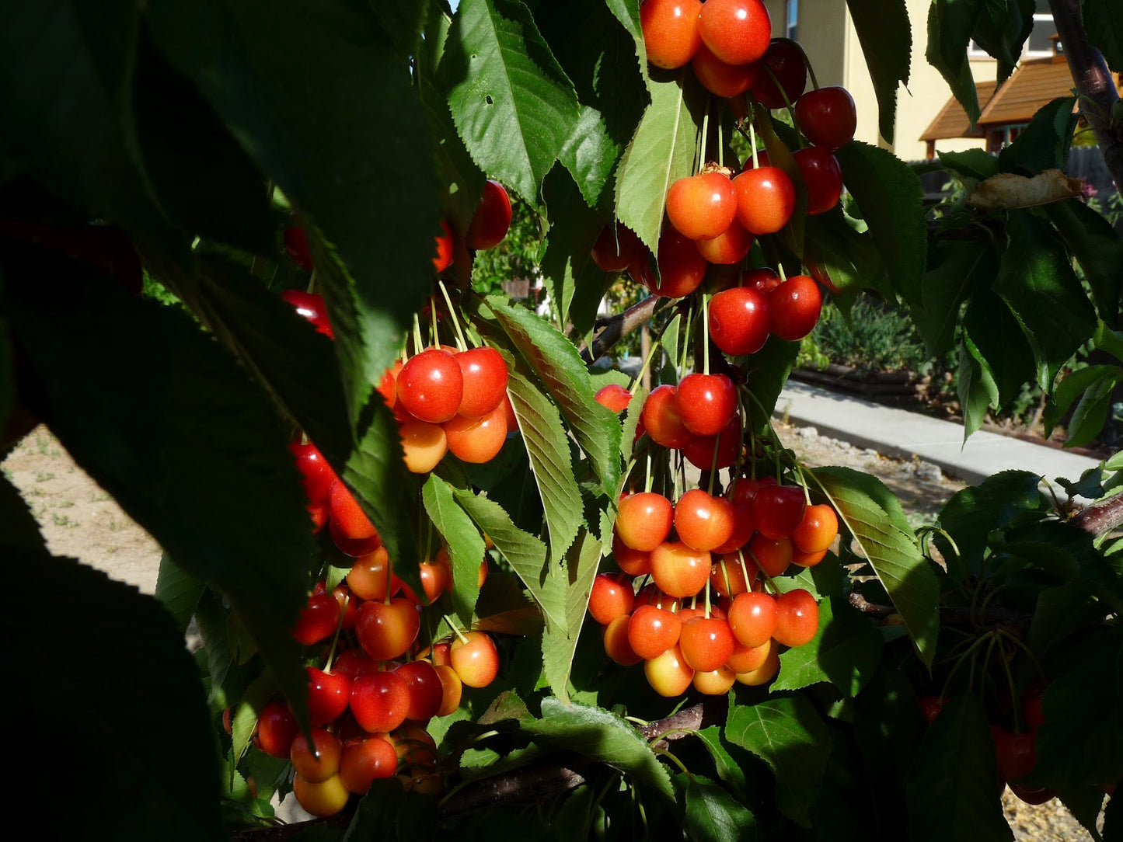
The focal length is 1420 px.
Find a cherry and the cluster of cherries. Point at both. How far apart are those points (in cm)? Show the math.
Cherry: pixel (431, 385), depth: about 39.9 cm
Cluster of cherries: pixel (708, 567), depth: about 51.6 cm
Offset across the image: about 11.0 cm
Depth offset = 51.6 - 39.9 = 11.7 cm
Total distance = sqrt(offset across the image^2 + depth offset^2) = sqrt(11.0^2 + 11.7^2) = 16.1 cm
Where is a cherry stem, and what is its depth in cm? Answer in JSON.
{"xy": [454, 317], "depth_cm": 43.0}
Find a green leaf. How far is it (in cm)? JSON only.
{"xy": [565, 386], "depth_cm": 42.9}
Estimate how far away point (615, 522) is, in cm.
50.9
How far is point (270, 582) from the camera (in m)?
0.270
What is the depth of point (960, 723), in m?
0.543
